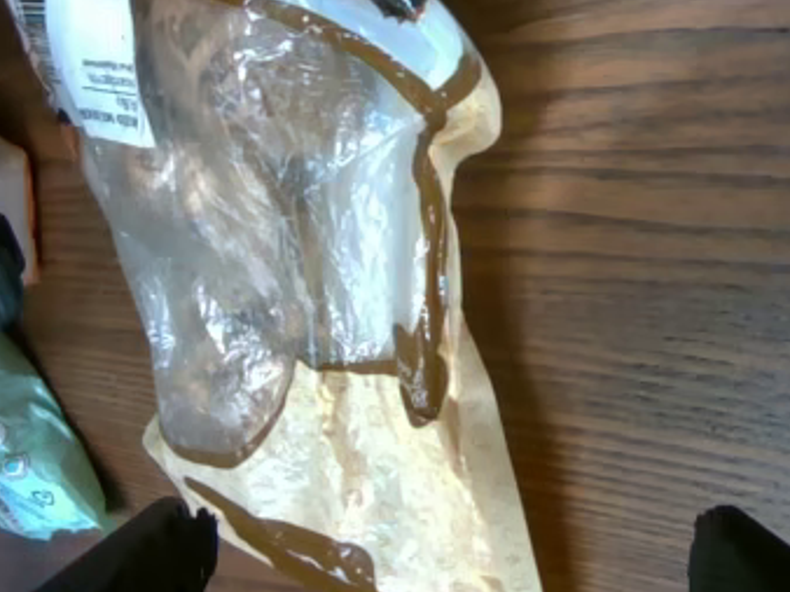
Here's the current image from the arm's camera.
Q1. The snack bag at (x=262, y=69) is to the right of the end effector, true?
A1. no

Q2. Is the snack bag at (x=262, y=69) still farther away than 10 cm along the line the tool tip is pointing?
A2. no

